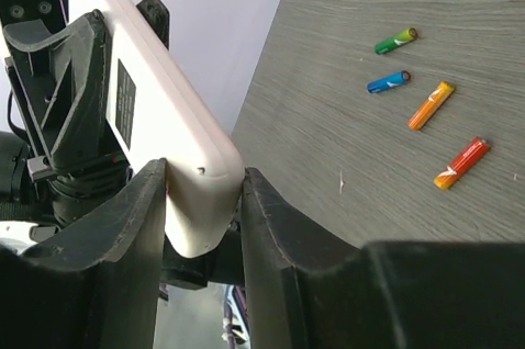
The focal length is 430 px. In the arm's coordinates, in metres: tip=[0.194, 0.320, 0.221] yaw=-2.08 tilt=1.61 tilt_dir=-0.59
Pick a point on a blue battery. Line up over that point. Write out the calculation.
Blue battery: at (399, 78)
Spot straight below the gripper: (203, 173)
Offset right in the picture ~ -0.036 m (as if seen from straight overhead; perspective puts the point's pixel right of the landing spot)
Offset up in the picture ~ 0.185 m
Picture right, in the arm's axes = (cos(yaw), sin(yaw)) = (cos(-2.08), sin(-2.08)) = (-0.487, -0.873)
Picture up, in the arm's axes = (-sin(yaw), cos(yaw)) = (0.873, -0.487)
Move = offset right * picture right + offset up * picture up = -0.036 * (-0.487, -0.873) + 0.185 * (0.873, -0.487) = (0.179, -0.059) m
Goal = tip + move = (0.194, 0.320) + (0.179, -0.059) = (0.373, 0.261) m
Distance to move = sqrt(0.179**2 + (-0.059)**2) = 0.188 m
Already lined up (within 0.02 m)? 0.188 >= 0.02, so no
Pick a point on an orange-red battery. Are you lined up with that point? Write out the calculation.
Orange-red battery: at (475, 152)
Spot straight below the gripper: (203, 173)
Offset right in the picture ~ -0.014 m (as if seen from straight overhead; perspective puts the point's pixel right of the landing spot)
Offset up in the picture ~ 0.088 m
Picture right, in the arm's axes = (cos(yaw), sin(yaw)) = (cos(-2.08), sin(-2.08)) = (-0.487, -0.873)
Picture up, in the arm's axes = (-sin(yaw), cos(yaw)) = (0.873, -0.487)
Move = offset right * picture right + offset up * picture up = -0.014 * (-0.487, -0.873) + 0.088 * (0.873, -0.487) = (0.084, -0.031) m
Goal = tip + move = (0.194, 0.320) + (0.084, -0.031) = (0.278, 0.289) m
Distance to move = sqrt(0.084**2 + (-0.031)**2) = 0.090 m
Lined up (within 0.02 m)? 0.090 >= 0.02, so no
